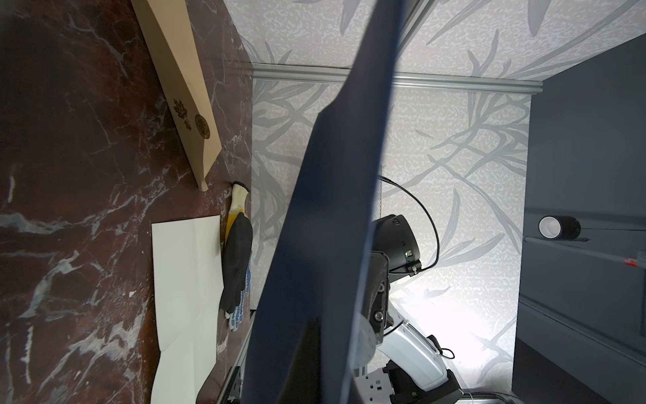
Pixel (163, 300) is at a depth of 25.4 centimeters.
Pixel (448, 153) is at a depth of 78.4 centimeters.
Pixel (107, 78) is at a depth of 18.4 centimeters.
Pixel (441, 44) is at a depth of 59.2 centimeters.
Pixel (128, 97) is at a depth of 20.4 centimeters.
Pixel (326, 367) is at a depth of 6.8 centimeters.
